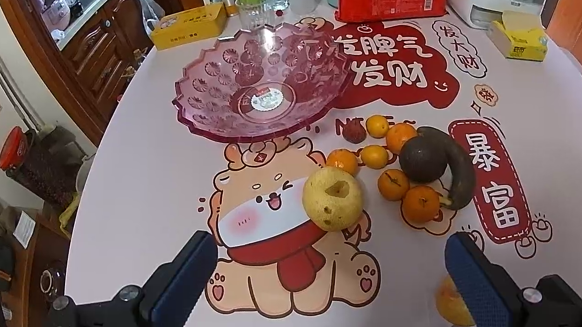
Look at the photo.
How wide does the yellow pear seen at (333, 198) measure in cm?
6.7 centimeters
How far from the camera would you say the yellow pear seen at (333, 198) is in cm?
29.4 centimeters
